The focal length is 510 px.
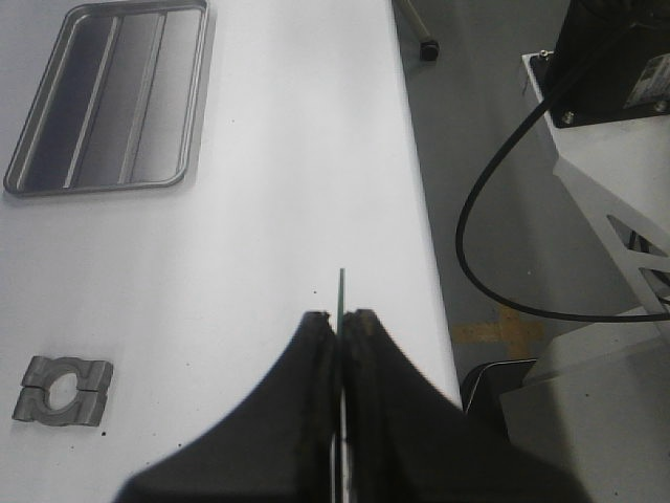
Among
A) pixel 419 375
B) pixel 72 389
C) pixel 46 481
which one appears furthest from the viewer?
pixel 72 389

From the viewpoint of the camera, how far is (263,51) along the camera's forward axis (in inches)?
19.00

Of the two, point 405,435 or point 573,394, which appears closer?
point 405,435

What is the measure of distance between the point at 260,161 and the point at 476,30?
138.0 cm

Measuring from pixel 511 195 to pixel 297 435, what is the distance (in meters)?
1.297

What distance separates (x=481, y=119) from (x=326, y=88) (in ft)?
3.420

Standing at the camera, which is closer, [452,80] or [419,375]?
[419,375]

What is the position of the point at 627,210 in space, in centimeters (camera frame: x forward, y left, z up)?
(37.0, -20.9, 1.3)

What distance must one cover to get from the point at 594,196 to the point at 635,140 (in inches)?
1.96

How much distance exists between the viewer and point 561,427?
2.162 feet

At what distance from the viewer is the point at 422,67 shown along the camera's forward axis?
1.516 meters

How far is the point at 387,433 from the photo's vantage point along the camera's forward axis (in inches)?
2.80

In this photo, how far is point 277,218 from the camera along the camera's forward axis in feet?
1.256

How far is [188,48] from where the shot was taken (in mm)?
492

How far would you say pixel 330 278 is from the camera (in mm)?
353

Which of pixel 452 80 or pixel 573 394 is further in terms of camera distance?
pixel 452 80

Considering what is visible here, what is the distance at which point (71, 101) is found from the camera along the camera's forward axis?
0.464 metres

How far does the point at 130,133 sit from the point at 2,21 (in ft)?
0.790

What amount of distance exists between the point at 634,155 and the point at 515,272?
32.55 inches

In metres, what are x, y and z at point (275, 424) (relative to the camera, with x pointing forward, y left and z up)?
(0.072, 0.008, -0.027)

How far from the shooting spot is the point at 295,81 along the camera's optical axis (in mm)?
459

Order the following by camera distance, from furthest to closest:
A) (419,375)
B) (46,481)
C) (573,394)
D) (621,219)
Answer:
(573,394)
(621,219)
(46,481)
(419,375)

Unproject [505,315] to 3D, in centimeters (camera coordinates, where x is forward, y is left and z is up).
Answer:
(110.5, -36.3, -18.8)
